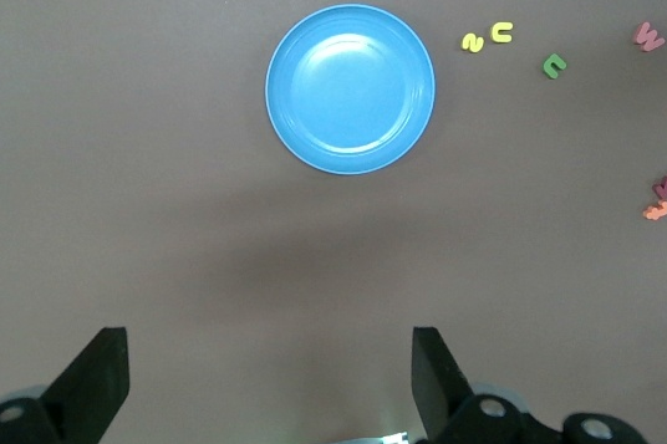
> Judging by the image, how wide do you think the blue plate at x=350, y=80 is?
198 mm
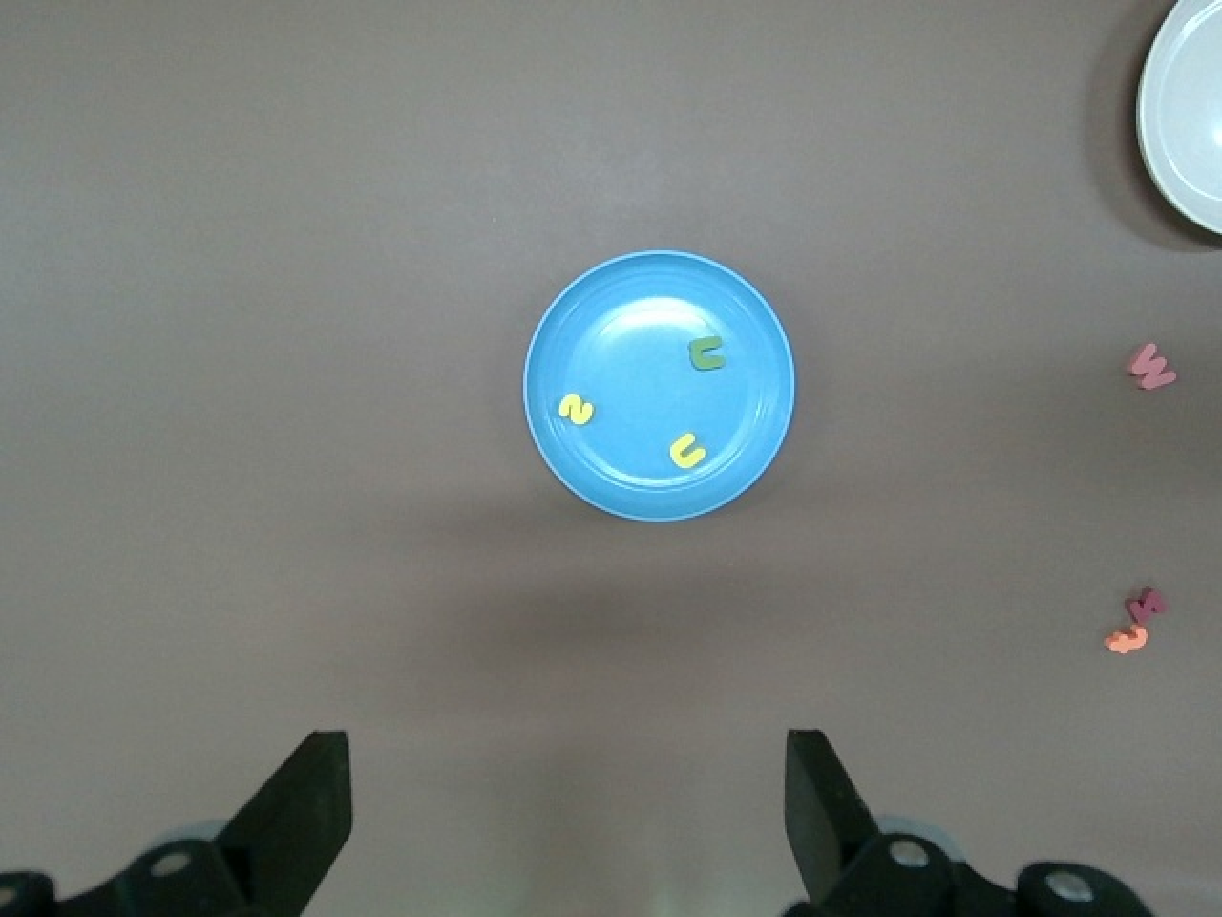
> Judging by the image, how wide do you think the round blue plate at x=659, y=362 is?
197 mm
